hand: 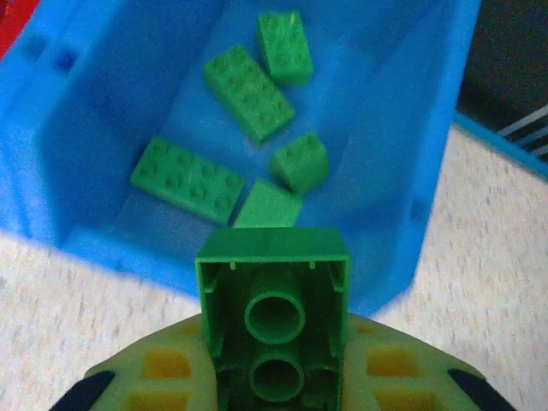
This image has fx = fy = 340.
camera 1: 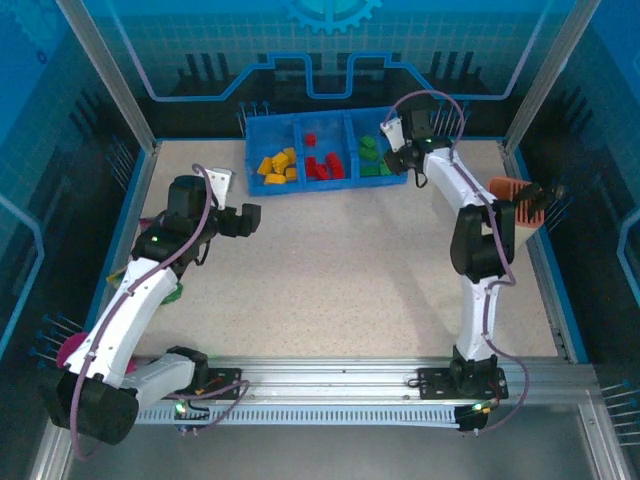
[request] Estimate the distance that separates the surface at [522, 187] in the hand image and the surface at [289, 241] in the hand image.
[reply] approximately 11.6 inches
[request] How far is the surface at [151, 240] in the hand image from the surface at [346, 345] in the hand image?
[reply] approximately 6.7 inches
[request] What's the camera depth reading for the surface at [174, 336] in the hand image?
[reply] approximately 3.0 inches
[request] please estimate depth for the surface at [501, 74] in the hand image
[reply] approximately 10.0 inches
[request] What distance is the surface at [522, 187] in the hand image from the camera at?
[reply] approximately 11.1 inches
